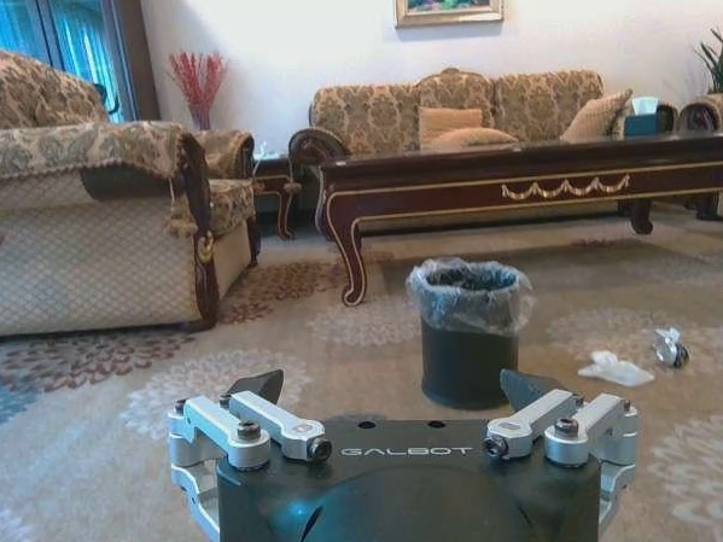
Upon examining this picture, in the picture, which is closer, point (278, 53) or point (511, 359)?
point (511, 359)

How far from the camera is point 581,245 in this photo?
2318mm

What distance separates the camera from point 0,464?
3.128ft

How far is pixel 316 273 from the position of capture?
2.201 metres

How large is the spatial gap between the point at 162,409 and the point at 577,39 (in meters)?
3.782

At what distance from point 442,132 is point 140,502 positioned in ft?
9.573

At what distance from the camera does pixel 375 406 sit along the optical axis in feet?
3.484

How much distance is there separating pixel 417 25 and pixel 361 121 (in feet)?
2.857

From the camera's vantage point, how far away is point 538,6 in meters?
3.441

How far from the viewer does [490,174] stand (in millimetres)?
1619

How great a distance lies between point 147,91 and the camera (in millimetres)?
3343

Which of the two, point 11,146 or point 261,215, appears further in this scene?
point 261,215

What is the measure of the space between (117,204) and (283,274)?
0.906m

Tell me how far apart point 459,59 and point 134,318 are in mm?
3013

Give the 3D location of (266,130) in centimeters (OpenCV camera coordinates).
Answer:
(-71.9, -105.7, 358.8)

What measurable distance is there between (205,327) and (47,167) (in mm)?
653

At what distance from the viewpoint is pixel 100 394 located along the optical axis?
1214 millimetres

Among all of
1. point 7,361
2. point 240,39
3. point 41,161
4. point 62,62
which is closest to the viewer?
point 41,161

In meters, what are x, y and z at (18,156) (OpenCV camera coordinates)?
(-0.914, -0.306, 1.264)

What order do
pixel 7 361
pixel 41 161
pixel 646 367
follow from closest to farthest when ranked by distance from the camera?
pixel 646 367 < pixel 41 161 < pixel 7 361

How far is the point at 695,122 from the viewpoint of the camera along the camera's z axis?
8.513ft

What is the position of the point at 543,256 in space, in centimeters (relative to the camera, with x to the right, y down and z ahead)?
(83.8, -6.6, 217.3)

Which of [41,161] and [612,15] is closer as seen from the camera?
[41,161]
